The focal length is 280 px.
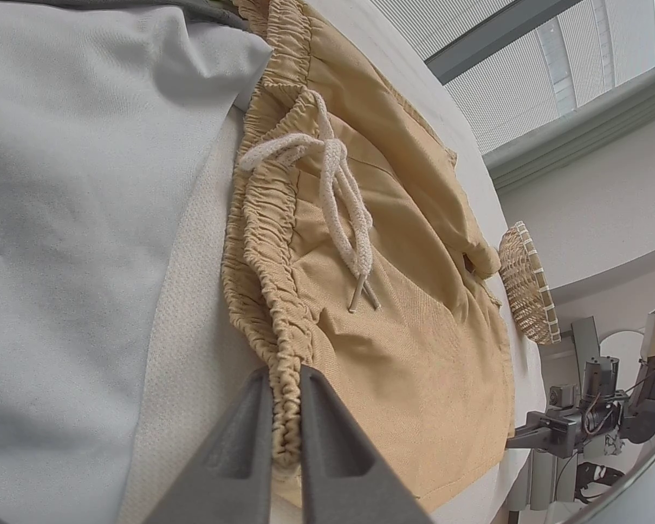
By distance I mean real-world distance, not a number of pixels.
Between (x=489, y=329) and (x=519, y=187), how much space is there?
6.381 feet

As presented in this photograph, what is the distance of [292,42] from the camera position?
13.4 cm

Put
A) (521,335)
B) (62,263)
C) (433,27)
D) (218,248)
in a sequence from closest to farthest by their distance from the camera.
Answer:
(62,263)
(218,248)
(521,335)
(433,27)

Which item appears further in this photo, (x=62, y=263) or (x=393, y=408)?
(x=393, y=408)

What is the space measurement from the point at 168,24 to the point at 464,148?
848mm

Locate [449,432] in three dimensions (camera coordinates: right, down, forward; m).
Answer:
(0.102, 0.139, 0.209)

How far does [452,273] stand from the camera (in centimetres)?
23.3

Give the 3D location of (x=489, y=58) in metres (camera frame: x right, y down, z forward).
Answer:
(0.826, -0.932, 1.065)

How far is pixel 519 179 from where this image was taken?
5.672 ft

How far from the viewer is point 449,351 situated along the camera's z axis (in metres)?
0.24

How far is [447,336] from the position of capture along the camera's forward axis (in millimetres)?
245

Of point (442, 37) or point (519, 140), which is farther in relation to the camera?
point (519, 140)

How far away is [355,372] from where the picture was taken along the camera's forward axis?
0.457 ft

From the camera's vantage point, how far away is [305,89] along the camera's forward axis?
0.13m

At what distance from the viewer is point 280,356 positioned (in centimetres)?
8.9

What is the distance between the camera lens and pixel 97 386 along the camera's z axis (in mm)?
61

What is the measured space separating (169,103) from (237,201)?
5.3 centimetres

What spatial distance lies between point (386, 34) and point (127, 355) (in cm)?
81.3

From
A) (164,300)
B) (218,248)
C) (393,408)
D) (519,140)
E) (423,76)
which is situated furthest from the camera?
(519,140)

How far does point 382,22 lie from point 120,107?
0.94 meters

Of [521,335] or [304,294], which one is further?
[521,335]

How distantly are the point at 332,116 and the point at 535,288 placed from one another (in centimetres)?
52.4

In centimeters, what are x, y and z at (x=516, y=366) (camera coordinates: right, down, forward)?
(34.7, 19.4, 46.6)
